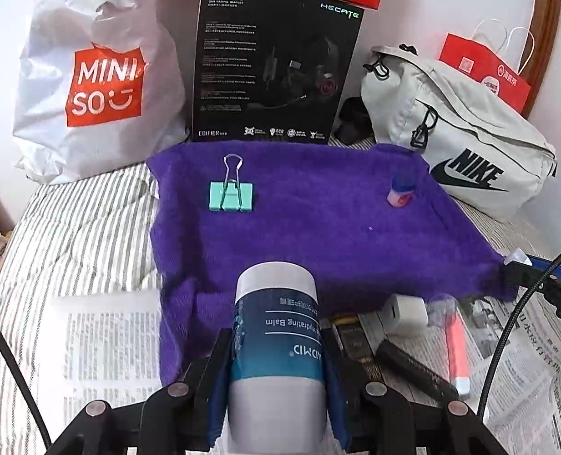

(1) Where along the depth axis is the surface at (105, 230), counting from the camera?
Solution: 23.6 cm
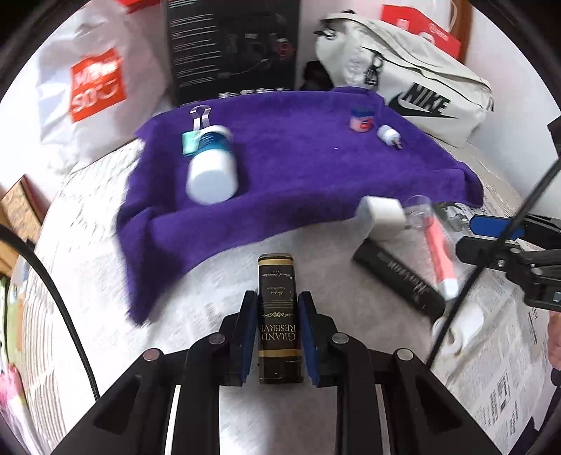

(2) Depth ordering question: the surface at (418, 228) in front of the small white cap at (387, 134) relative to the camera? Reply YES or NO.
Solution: YES
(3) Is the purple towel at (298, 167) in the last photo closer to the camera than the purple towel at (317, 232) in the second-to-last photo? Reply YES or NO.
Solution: YES
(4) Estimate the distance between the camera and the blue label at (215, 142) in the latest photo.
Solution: 15.8 cm
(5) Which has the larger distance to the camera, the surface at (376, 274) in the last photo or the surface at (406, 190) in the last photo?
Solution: The surface at (406, 190) in the last photo
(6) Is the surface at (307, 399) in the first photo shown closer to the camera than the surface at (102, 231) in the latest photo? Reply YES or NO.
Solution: YES
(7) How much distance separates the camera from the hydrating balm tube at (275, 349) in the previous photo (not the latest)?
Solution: 8.5 cm
